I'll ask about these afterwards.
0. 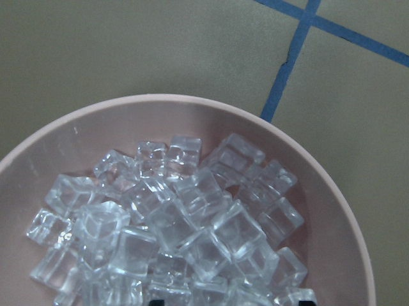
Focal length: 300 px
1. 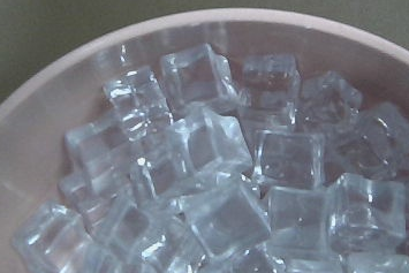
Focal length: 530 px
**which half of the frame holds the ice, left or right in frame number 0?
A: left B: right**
A

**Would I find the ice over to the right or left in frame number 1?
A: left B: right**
B

